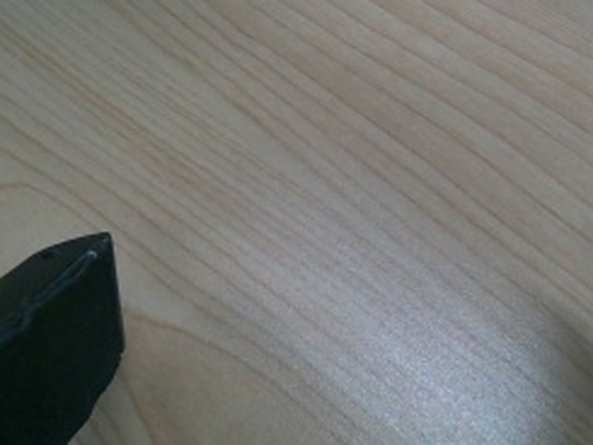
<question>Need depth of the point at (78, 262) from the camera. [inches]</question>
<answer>3.0 in.</answer>
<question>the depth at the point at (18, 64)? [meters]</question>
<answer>0.148 m.</answer>
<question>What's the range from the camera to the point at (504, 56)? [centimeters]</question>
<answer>14.2 cm.</answer>
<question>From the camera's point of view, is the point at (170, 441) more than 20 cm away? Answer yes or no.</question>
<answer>No.</answer>
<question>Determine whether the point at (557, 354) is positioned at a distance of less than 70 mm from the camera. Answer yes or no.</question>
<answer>No.</answer>
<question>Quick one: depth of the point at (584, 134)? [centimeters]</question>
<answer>12.8 cm.</answer>
